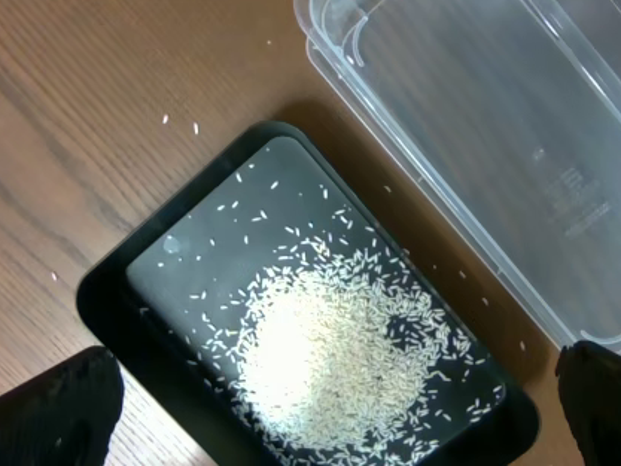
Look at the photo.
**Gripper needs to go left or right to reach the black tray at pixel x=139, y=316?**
left

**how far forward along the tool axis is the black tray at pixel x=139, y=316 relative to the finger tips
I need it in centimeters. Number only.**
20.3

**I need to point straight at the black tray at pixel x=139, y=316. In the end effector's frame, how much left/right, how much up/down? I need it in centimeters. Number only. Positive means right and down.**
[-14.1, 15.6]

